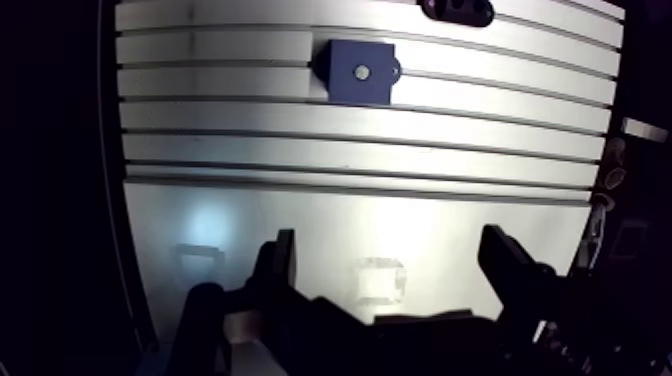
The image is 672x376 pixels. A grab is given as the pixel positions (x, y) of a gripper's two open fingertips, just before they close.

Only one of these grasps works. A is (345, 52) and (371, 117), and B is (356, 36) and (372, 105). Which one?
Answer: B

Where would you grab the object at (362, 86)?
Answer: [[356, 35], [361, 105]]

